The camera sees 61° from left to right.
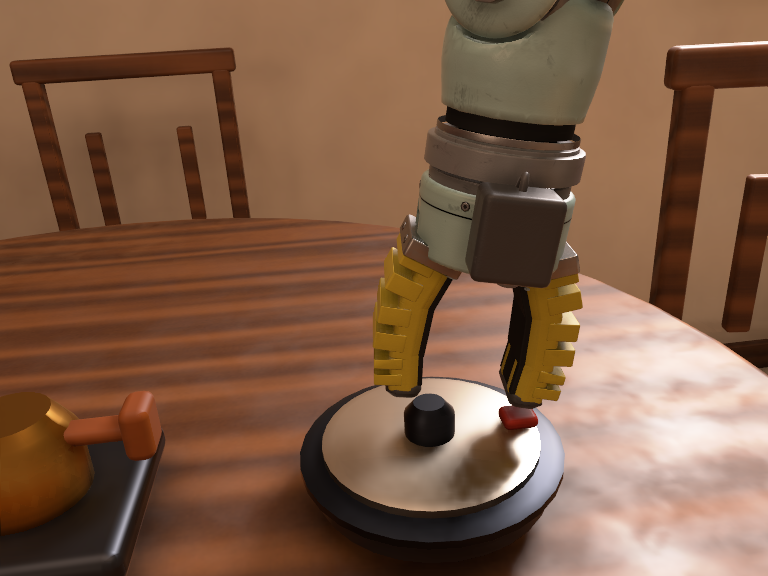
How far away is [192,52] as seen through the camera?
1264mm

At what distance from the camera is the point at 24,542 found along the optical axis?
287 mm

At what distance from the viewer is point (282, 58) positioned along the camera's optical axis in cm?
147.3

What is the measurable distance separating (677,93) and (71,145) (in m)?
1.296

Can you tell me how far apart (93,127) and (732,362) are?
4.683 ft

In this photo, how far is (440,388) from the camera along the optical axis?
374 mm

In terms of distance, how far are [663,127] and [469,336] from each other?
1.388m

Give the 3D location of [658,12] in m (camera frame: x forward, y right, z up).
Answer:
(1.542, 0.651, 0.653)

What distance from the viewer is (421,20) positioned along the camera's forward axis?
1.481 m

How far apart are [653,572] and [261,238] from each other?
56.8 cm

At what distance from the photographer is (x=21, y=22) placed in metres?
1.379

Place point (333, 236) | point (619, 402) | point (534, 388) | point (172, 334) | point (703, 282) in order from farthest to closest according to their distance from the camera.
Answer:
point (703, 282) > point (333, 236) > point (172, 334) > point (619, 402) > point (534, 388)

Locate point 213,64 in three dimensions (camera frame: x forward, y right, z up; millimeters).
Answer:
(1277, -334, 438)

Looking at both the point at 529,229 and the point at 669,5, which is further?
the point at 669,5

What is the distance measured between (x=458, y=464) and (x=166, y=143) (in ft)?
4.533

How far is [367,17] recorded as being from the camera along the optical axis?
1.464 m

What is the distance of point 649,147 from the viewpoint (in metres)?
1.670

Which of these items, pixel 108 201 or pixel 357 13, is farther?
pixel 357 13

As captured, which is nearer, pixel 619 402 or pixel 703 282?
pixel 619 402

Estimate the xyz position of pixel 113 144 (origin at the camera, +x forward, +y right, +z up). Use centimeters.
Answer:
(149.7, -62.2, 33.0)

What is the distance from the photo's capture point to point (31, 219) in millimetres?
1538

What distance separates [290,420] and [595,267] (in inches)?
59.68

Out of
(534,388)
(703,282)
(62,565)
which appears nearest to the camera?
(62,565)
